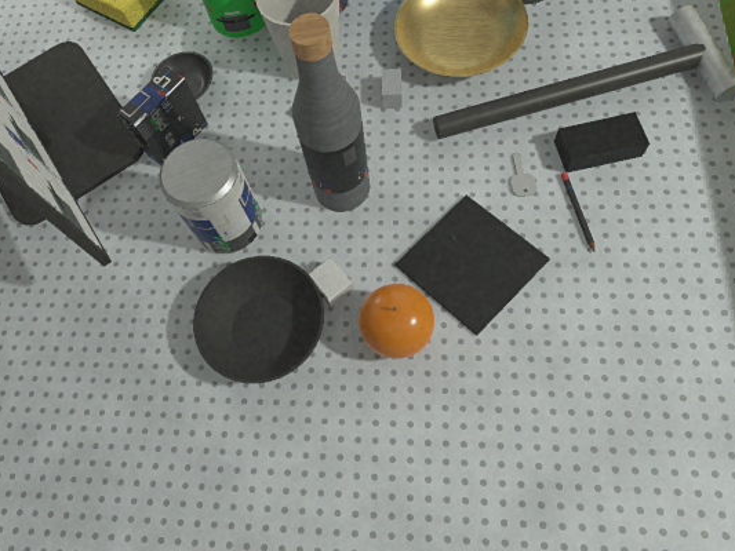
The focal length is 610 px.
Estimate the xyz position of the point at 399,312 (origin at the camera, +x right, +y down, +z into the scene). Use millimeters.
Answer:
(26, 31, 535)

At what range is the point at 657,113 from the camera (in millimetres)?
663

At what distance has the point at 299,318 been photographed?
23.60 inches

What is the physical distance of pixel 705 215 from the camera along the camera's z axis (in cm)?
61.8

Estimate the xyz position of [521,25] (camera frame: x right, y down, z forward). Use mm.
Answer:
(169, -277, 690)

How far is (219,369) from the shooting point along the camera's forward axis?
0.557 metres

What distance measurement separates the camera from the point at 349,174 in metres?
0.582

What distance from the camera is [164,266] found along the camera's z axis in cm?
63.6

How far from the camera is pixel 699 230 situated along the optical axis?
0.613 meters

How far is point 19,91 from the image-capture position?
2.380 ft

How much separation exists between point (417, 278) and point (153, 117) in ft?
1.040

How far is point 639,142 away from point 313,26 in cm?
35.9

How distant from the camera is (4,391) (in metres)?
0.596

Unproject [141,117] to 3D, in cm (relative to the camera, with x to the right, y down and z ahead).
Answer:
(-23.1, -16.1, 60.8)
